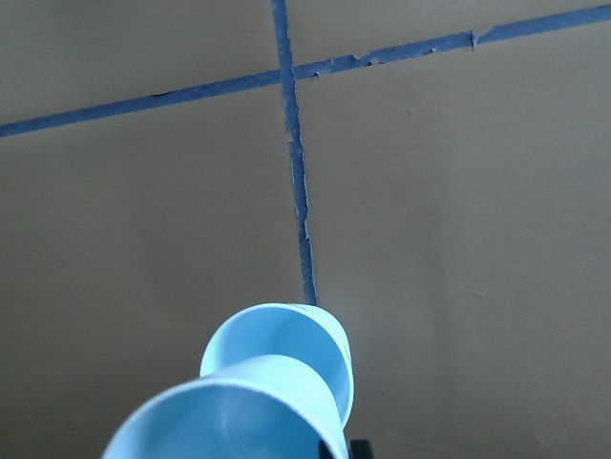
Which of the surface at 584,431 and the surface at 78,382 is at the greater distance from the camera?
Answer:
The surface at 78,382
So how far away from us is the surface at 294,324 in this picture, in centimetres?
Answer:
29.3 centimeters
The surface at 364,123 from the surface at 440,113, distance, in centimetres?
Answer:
5.0 centimeters
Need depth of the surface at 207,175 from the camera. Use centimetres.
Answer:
31.7 centimeters
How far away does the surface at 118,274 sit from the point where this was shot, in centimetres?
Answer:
32.7 centimeters
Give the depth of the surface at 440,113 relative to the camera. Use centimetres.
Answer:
28.9 centimeters
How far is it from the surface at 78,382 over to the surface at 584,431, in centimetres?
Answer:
34.4 centimeters
